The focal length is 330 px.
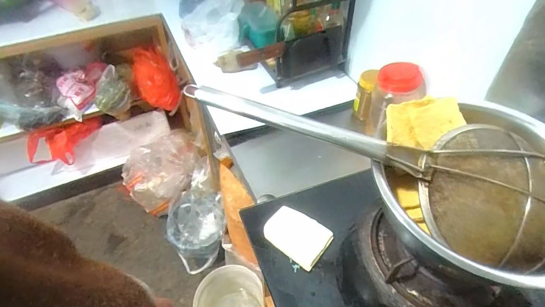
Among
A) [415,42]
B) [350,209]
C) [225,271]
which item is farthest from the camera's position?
[225,271]

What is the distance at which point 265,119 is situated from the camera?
1.302 ft

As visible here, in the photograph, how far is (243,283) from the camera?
119.8 centimetres

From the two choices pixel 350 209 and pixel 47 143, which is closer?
pixel 350 209

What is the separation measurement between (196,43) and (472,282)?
36.58 inches

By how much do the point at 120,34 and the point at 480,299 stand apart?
125.2 cm

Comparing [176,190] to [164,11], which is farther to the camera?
[176,190]

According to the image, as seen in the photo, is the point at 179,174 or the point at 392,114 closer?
the point at 392,114

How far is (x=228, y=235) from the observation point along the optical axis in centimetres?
119.3

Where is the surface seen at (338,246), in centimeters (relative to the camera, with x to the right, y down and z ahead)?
(9.2, 13.0, 46.1)

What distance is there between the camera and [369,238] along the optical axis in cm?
46.7

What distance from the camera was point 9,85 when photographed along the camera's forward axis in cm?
115.5

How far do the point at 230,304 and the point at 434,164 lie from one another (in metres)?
1.109

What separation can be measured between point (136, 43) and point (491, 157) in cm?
118.9

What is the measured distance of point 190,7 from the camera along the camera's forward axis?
40.09 inches

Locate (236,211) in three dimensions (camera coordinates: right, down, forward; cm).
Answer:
(-10.5, 16.9, 96.7)

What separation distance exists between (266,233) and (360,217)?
0.141 meters

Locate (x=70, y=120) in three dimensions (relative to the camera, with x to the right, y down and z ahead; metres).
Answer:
(-0.753, -0.123, 1.238)

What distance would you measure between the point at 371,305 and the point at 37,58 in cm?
130.5

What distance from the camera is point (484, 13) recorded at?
1055 millimetres

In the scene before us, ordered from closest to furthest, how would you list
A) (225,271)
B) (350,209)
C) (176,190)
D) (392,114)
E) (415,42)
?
1. (392,114)
2. (350,209)
3. (415,42)
4. (225,271)
5. (176,190)

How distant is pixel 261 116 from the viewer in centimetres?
39.6

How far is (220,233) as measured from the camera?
1196 millimetres
